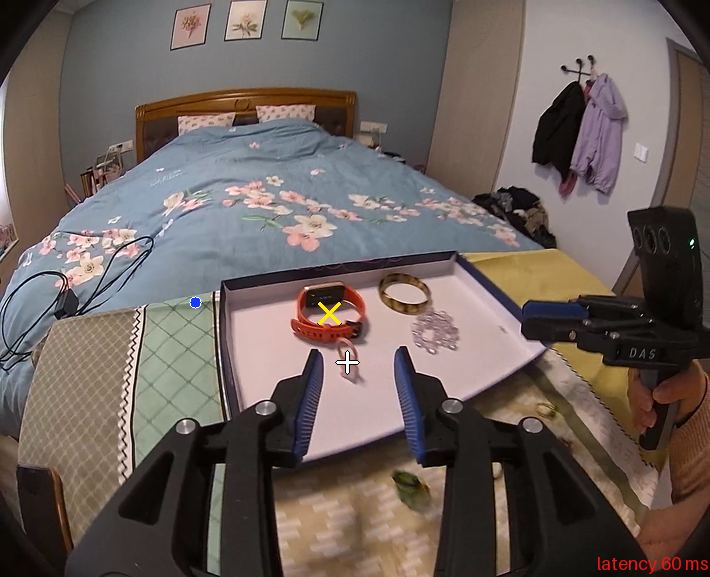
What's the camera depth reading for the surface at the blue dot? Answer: That's 25.1 centimeters.
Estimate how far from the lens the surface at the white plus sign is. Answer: Maybe 21.5 centimeters.
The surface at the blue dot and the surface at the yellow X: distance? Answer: Looks like 14.4 centimeters.
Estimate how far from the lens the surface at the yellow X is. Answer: Estimated at 27.3 centimeters.
